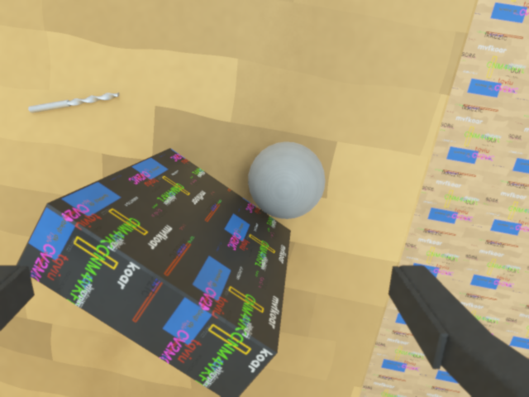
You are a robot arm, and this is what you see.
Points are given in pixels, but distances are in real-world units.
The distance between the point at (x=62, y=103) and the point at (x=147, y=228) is 4.9 in.
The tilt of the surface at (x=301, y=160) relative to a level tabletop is 52°.
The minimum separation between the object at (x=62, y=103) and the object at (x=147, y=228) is 1.5 in.
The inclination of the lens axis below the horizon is 72°.
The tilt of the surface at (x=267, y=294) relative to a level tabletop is 90°.
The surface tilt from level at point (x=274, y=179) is 21°.
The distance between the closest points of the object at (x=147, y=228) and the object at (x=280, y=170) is 0.3 in.
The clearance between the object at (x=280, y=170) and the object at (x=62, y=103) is 3.4 in.
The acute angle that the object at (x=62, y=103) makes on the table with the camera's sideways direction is 9°.
